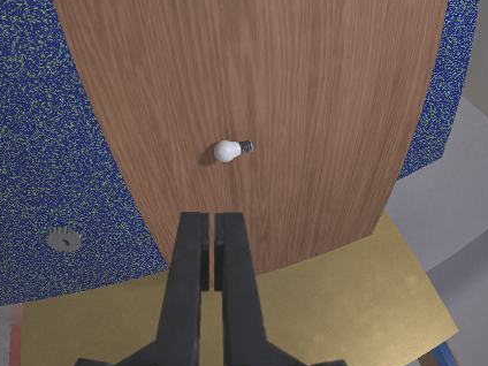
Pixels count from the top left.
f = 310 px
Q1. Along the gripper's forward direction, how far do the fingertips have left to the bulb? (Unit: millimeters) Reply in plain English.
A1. It's 168 mm.

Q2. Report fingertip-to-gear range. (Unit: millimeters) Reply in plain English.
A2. roughly 300 mm

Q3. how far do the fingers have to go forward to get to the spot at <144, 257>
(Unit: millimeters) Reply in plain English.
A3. That'd be 206 mm.

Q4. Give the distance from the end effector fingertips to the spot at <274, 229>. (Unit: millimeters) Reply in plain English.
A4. The gap is 331 mm.

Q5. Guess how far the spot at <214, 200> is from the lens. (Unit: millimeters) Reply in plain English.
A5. 342 mm or so.

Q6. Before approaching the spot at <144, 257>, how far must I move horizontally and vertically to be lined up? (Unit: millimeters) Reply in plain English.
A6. 91 mm to the left and 230 mm down to line up with the spot at <144, 257>.

